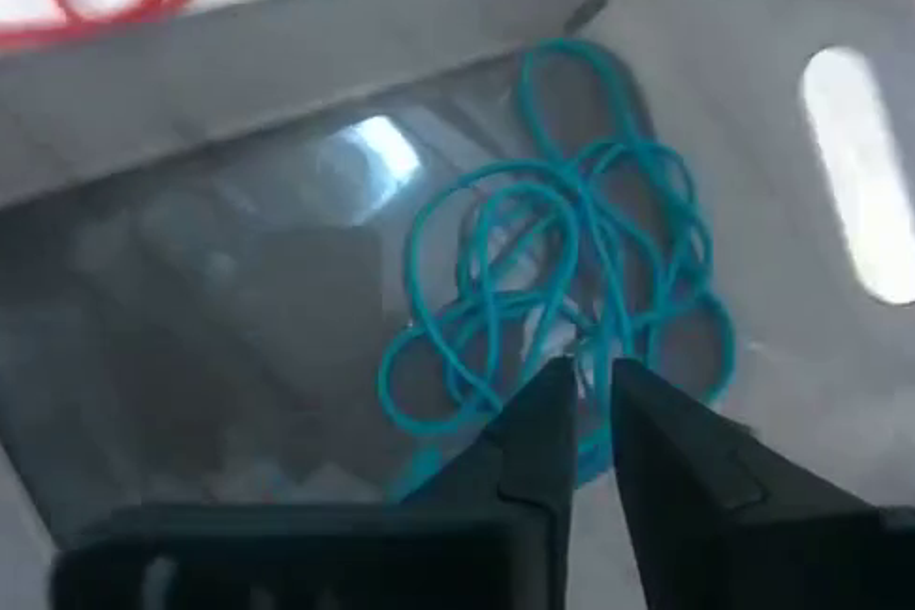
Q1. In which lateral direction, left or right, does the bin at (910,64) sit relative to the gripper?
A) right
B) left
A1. A)

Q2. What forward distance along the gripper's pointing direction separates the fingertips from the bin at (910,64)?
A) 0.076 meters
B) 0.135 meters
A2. B)

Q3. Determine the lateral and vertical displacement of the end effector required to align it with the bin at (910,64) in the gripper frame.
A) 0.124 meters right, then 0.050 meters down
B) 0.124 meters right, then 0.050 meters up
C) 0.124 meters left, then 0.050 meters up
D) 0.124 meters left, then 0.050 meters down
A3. B)

